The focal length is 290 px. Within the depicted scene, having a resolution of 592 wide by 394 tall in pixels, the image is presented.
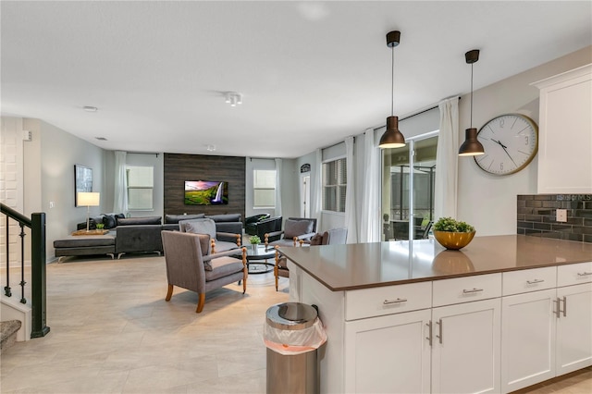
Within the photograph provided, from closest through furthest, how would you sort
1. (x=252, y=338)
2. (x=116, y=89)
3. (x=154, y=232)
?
(x=252, y=338) → (x=116, y=89) → (x=154, y=232)

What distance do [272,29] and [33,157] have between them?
16.6 ft

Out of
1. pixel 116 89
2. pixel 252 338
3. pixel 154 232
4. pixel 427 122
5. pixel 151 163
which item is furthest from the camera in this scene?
pixel 151 163

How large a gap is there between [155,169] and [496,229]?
853cm

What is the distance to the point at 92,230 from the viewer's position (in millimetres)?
6086

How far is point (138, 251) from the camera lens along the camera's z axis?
19.3ft

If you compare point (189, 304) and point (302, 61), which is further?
point (189, 304)

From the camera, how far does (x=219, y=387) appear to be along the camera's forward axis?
79.8 inches

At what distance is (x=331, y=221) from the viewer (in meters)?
7.48

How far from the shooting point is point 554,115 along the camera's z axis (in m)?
2.50

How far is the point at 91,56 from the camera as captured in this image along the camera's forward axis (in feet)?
8.71

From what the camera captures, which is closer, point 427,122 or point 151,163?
point 427,122

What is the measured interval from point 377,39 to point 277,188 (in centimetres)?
770

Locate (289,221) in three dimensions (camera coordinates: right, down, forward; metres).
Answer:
(-0.14, 0.50, 5.95)

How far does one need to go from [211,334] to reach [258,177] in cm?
730

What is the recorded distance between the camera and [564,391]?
1.98 m

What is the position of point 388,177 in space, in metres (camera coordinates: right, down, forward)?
(1.70, -0.37, 5.45)

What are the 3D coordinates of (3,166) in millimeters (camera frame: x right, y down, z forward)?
(-4802, -508, 4824)

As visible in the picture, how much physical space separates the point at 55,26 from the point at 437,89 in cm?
366

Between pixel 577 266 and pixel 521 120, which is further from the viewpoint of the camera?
pixel 521 120

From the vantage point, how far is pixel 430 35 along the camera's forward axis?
7.53 ft

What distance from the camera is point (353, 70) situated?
116 inches

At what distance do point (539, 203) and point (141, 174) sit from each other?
9.08 m
